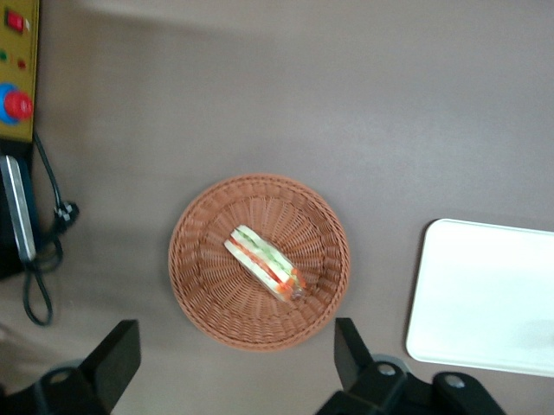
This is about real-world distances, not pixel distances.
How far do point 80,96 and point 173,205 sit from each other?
0.799ft

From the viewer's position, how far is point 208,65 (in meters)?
0.568

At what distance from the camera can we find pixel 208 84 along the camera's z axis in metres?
0.570

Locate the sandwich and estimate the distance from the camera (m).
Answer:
(263,263), 0.502 m

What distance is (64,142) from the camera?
1.896 feet

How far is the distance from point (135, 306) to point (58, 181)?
0.846ft

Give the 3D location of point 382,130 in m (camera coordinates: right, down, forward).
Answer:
(0.178, -0.140, 0.579)

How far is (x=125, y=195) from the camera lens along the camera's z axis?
587 mm

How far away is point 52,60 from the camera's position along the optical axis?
56.5 cm

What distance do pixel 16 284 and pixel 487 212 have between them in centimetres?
85.3

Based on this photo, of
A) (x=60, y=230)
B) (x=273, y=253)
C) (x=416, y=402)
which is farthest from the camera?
(x=60, y=230)

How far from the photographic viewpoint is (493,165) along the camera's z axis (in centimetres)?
58.5

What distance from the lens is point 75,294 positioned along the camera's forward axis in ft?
1.978

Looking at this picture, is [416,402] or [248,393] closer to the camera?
[416,402]

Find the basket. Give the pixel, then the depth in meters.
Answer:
(212, 290), 0.588 meters

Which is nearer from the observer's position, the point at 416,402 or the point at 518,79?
the point at 416,402

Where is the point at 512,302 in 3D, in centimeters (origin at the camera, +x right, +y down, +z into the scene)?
(42.2, 16.4, 60.5)

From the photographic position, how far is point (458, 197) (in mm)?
590

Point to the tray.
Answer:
(486, 302)

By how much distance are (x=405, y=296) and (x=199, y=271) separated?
371mm
